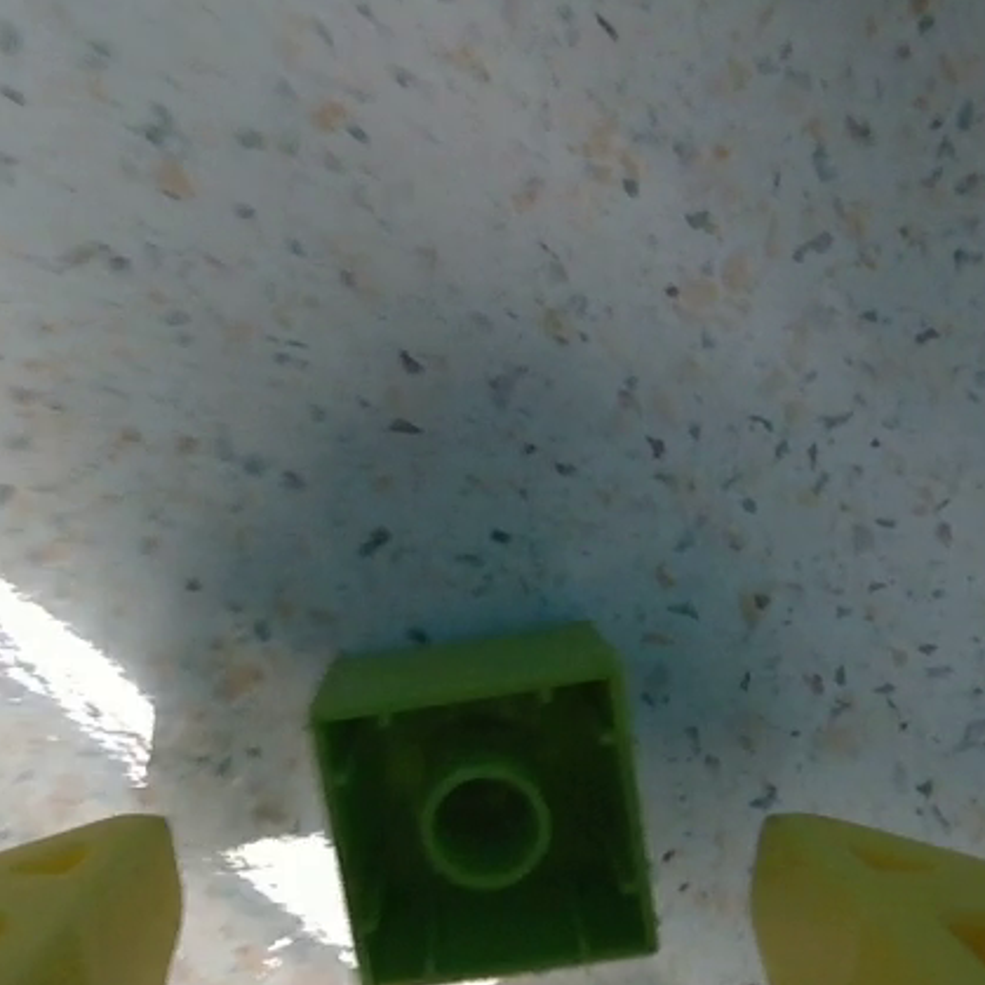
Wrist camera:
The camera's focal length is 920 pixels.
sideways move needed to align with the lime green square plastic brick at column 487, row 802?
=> 0.3 cm to the right.
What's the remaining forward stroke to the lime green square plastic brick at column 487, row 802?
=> 0.8 cm.
